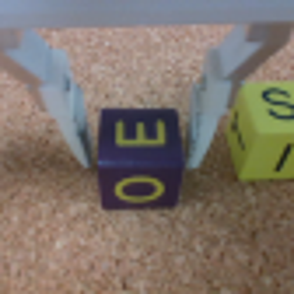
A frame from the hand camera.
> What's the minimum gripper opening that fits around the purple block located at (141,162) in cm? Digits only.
3.2
